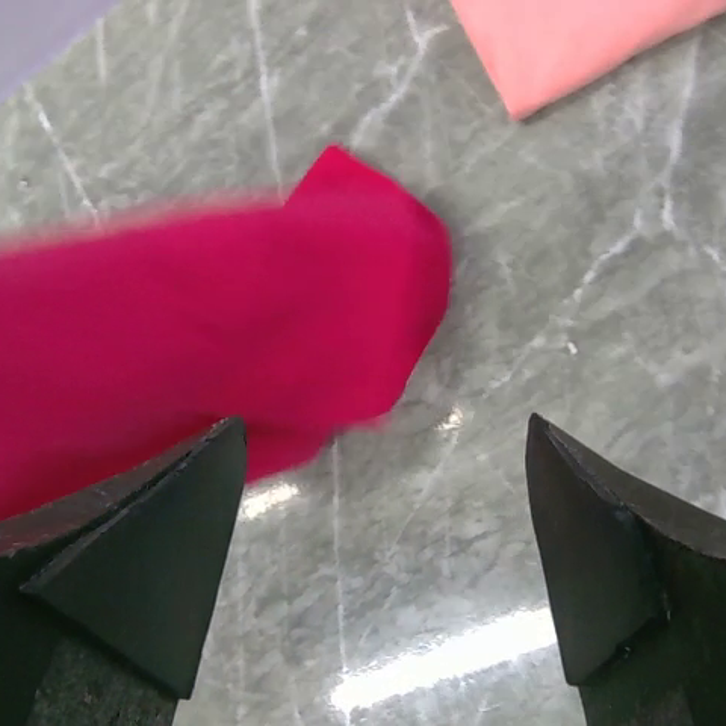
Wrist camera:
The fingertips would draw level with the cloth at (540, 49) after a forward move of 27.3 centimeters.
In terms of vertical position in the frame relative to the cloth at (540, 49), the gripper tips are further down.
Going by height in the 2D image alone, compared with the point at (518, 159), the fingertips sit lower.
